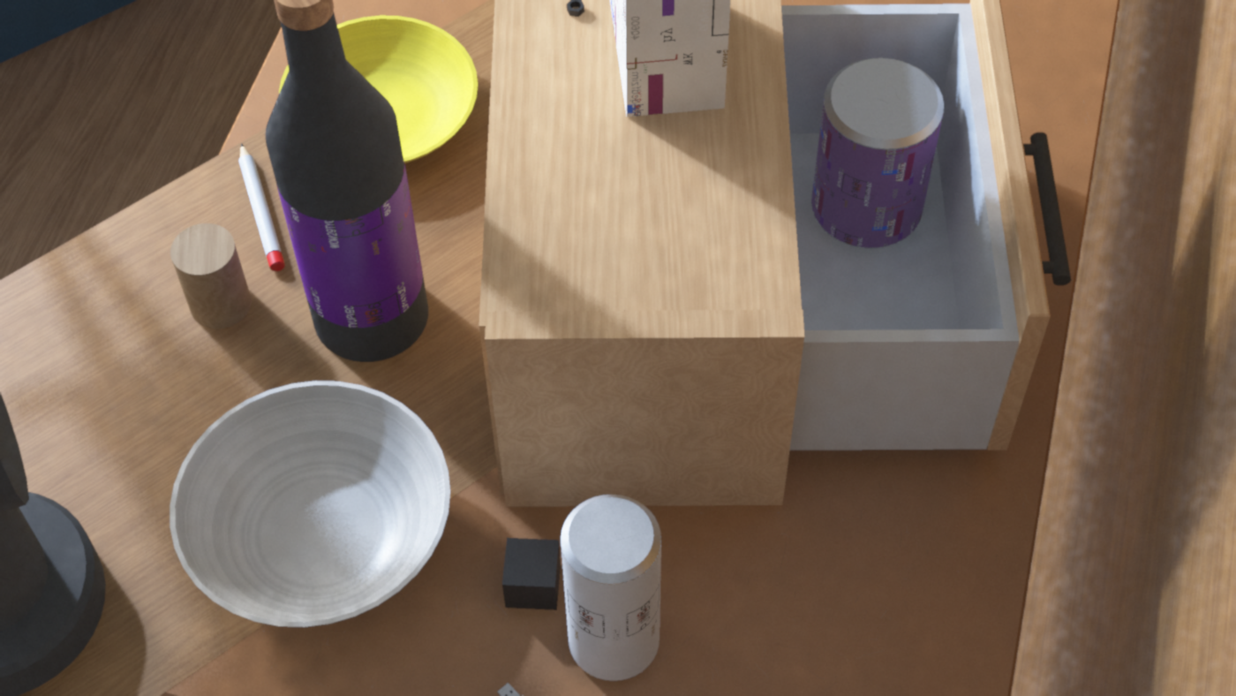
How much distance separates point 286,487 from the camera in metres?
1.140

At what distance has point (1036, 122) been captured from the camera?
51.24 inches

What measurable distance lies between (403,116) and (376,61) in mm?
54

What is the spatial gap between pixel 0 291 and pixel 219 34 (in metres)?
1.082

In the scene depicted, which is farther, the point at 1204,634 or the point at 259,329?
the point at 259,329

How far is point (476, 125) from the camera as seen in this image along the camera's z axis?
1305 millimetres

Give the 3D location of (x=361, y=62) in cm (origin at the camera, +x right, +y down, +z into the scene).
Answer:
(-18.4, -20.5, 132.8)

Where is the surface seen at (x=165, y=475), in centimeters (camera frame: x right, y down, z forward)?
(-28.2, 7.9, 115.1)

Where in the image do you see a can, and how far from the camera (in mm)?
(876,152), 1130 mm

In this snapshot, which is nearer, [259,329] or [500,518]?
[500,518]

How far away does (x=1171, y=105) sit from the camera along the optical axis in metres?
1.500

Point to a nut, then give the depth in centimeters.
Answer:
[575,11], 110.7 centimeters

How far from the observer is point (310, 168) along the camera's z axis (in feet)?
3.402

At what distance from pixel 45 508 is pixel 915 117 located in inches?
22.64

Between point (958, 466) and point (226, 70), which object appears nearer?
point (958, 466)

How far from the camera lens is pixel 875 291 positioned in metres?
1.197

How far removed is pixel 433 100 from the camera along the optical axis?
4.307ft

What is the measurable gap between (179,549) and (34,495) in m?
0.104

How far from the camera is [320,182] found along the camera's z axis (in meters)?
1.041
